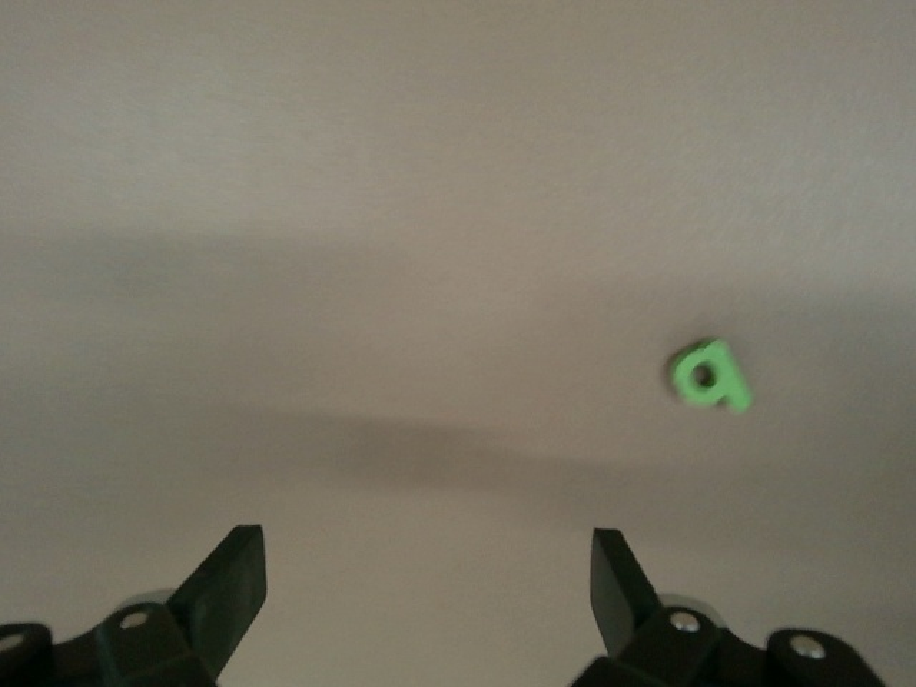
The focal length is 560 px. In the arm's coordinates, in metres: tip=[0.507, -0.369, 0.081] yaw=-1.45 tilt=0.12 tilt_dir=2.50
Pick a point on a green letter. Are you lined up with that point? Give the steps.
Green letter: pixel (707, 378)
Where the gripper would land: (455, 454)
Offset right in the image ≈ 0.107 m
Offset up in the image ≈ 0.035 m
Image right, in the arm's axes = (cos(yaw), sin(yaw)) = (cos(-1.45), sin(-1.45)) = (0.121, -0.993)
Image up, in the arm's axes = (-sin(yaw), cos(yaw)) = (0.993, 0.121)
Move = offset right × image right + offset up × image up = 0.107 × (0.121, -0.993) + 0.035 × (0.993, 0.121) = (0.048, -0.102) m
Target = tip + move = (0.507, -0.369) + (0.048, -0.102) = (0.555, -0.471) m
Distance to move = √(0.048² + (-0.102)²) = 0.113 m
Lined up (within 0.02 m)? 0.113 ≥ 0.02, so no
